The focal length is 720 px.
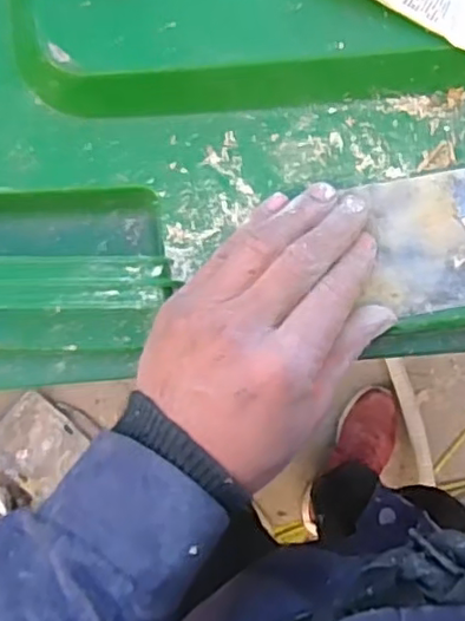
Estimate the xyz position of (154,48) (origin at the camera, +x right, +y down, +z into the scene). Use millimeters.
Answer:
(-42, -137, 368)

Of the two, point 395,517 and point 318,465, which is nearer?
point 395,517

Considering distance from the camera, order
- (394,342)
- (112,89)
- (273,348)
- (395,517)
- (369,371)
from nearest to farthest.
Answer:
1. (273,348)
2. (112,89)
3. (394,342)
4. (395,517)
5. (369,371)

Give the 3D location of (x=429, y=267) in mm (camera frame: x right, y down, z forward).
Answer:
(108, -24, 389)

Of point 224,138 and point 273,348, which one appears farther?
point 224,138

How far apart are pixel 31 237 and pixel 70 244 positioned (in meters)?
0.02

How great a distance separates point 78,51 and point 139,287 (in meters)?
0.13

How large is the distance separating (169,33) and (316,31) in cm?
7.8

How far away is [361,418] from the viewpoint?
4.582 feet

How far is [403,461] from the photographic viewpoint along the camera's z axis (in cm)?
140.4

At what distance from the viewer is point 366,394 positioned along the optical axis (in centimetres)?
140.0

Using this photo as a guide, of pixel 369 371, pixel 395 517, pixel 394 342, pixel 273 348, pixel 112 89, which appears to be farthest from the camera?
pixel 369 371

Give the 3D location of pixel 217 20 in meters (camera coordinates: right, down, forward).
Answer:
(-0.008, -0.153, 0.366)

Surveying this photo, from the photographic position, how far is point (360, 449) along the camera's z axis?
1.34m

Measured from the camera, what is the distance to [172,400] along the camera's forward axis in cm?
35.6

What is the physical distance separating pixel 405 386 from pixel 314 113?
3.516 ft

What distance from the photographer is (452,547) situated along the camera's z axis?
0.38 metres

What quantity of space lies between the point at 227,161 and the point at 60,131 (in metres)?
0.09

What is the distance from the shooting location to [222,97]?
1.245ft

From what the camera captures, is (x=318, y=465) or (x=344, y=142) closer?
(x=344, y=142)

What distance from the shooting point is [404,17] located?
1.150ft

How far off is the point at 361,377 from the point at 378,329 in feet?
3.45

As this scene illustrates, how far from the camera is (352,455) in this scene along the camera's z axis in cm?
134.4
